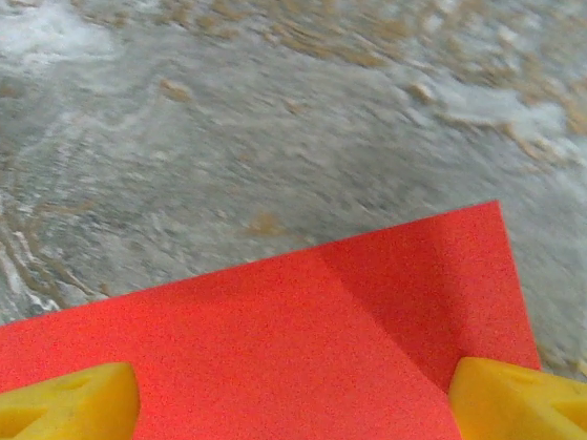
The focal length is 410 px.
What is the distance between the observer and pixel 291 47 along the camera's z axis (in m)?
0.089

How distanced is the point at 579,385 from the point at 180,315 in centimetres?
9.1

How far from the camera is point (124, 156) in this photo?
107 millimetres

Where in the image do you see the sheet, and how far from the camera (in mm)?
(305, 372), 103 mm

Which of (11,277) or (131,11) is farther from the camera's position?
(11,277)

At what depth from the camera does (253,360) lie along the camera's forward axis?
10.6cm

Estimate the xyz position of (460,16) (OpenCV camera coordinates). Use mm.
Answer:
(32, -39, 78)

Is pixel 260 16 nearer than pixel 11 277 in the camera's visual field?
Yes

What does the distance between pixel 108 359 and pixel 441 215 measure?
0.102m

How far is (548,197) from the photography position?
0.262 ft

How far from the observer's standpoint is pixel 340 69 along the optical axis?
87mm

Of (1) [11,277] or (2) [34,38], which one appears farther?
(1) [11,277]

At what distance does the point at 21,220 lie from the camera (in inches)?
4.81

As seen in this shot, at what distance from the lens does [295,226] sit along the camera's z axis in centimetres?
9.7

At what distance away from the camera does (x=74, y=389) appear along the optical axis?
0.077m

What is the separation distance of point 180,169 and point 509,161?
0.075 m

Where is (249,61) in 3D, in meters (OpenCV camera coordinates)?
(-0.010, -0.036, 0.092)

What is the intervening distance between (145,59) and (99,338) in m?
0.080
